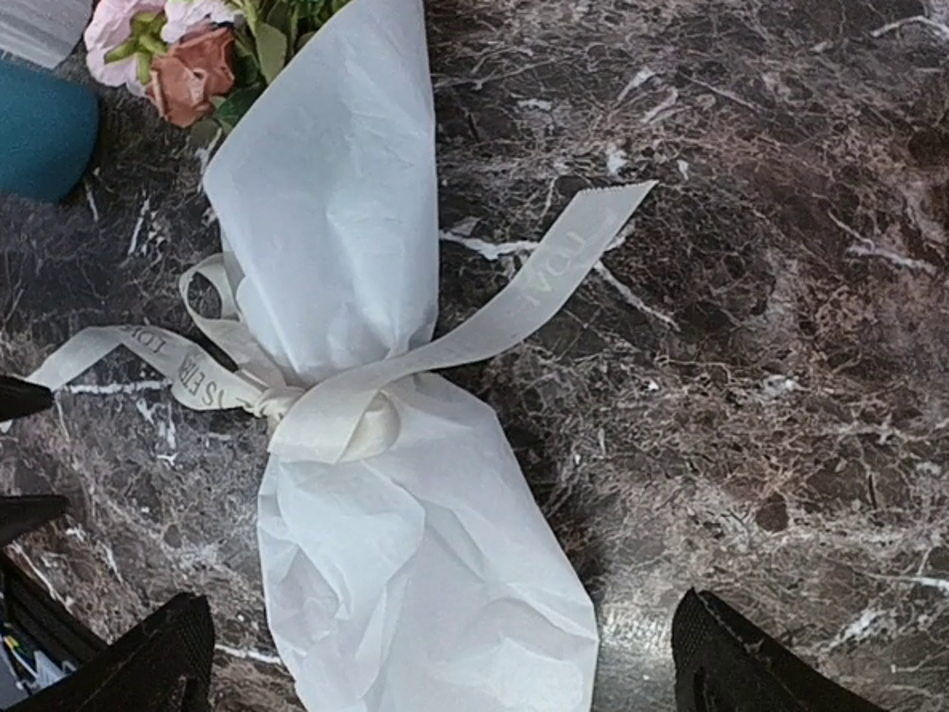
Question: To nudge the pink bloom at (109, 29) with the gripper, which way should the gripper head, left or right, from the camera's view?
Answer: Left

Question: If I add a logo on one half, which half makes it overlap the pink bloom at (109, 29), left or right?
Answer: Left

